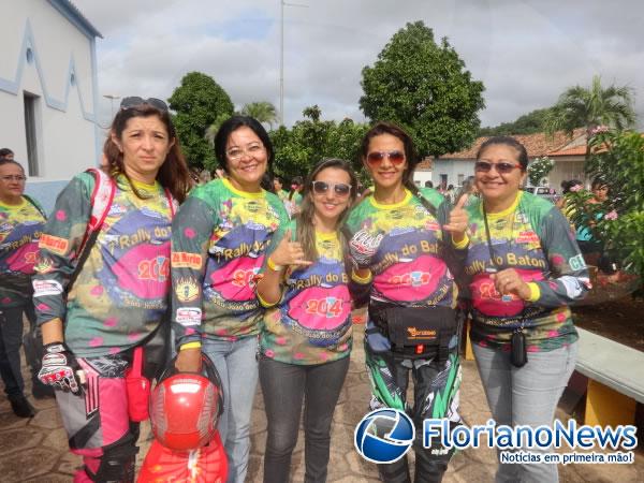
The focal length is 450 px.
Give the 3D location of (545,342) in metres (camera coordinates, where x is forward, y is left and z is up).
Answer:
(2.25, -1.11, -0.50)

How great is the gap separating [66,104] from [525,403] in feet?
42.2

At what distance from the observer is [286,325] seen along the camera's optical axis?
7.37ft

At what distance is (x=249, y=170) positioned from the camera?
222 cm

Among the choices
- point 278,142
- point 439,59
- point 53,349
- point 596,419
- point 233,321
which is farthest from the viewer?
point 439,59

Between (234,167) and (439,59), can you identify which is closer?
(234,167)

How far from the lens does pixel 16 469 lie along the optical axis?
309 cm

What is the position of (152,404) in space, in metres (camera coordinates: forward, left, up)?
(1.87, 0.70, -0.67)

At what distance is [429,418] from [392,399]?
0.21 metres

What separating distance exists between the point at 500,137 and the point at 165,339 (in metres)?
1.97

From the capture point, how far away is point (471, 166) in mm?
43844

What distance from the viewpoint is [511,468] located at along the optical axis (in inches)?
95.5

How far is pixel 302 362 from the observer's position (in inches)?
88.7

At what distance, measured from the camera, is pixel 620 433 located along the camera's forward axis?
3.37 metres

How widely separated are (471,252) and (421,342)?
1.77ft

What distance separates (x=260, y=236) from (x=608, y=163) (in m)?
4.74

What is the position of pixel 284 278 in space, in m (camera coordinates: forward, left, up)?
(2.28, 0.19, -0.19)

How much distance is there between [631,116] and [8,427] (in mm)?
11479

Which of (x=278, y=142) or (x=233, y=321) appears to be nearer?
(x=233, y=321)

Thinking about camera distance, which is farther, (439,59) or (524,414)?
(439,59)

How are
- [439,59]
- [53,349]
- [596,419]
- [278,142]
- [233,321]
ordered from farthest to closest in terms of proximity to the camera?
[439,59] > [278,142] > [596,419] > [233,321] > [53,349]

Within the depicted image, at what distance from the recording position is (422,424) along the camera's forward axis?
236cm

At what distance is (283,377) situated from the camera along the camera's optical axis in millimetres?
2264
